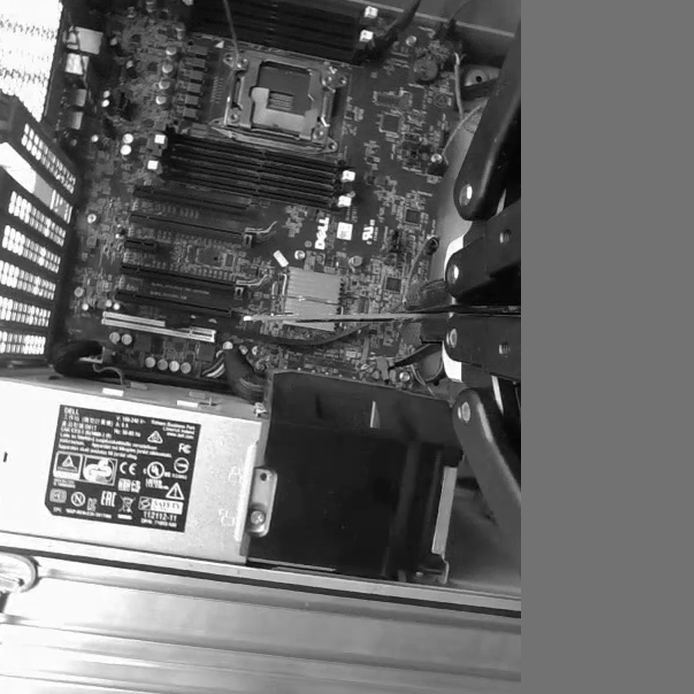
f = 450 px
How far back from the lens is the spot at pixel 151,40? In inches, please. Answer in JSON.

{"result_in": 14.2}

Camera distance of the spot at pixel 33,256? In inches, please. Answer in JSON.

{"result_in": 11.7}

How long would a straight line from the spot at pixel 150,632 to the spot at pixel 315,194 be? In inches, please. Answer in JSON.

{"result_in": 14.9}

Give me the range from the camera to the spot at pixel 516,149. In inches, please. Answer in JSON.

{"result_in": 3.5}

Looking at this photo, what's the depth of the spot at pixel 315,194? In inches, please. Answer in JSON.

{"result_in": 14.3}

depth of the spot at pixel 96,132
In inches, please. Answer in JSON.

{"result_in": 14.0}

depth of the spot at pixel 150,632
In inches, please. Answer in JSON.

{"result_in": 14.3}

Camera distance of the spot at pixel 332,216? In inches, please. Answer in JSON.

{"result_in": 14.4}

